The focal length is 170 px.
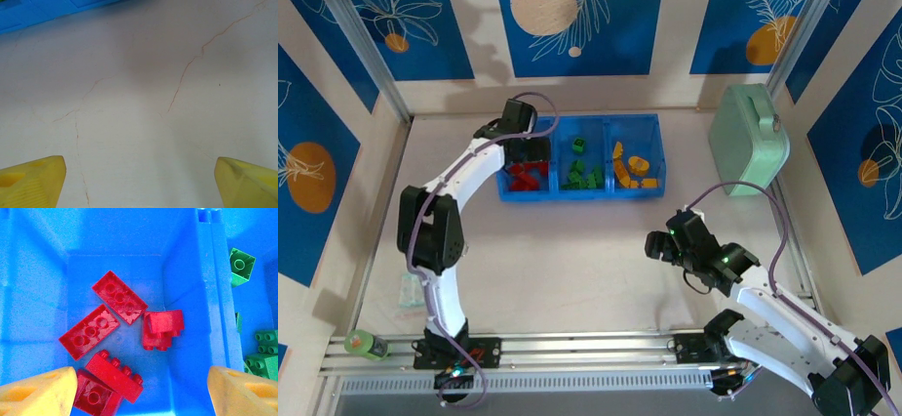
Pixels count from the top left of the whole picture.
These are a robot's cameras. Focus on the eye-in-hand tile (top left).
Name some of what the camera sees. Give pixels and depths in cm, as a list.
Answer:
- tray (34,13): 21.9 cm

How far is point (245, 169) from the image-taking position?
0.076 meters

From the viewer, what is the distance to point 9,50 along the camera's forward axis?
10.90 inches

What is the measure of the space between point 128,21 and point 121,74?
0.247 ft

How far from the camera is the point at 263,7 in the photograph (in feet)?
0.626

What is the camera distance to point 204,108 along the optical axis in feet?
0.626

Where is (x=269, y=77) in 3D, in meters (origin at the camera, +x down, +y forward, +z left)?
(-0.028, 0.179, -0.140)

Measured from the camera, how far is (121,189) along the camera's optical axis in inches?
7.90

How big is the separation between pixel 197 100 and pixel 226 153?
6.3 centimetres

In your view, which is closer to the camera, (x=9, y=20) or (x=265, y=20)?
(x=265, y=20)

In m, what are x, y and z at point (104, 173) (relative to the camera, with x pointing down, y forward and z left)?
(0.085, 0.208, 0.041)

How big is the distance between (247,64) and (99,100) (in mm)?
179

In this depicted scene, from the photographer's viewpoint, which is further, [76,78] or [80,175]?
[76,78]

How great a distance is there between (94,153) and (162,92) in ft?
0.374

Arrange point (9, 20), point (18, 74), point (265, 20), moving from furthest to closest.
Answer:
1. point (18, 74)
2. point (9, 20)
3. point (265, 20)

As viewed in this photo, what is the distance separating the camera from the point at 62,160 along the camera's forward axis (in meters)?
0.093

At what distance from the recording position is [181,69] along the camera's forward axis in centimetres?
20.3

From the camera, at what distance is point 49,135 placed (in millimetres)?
235
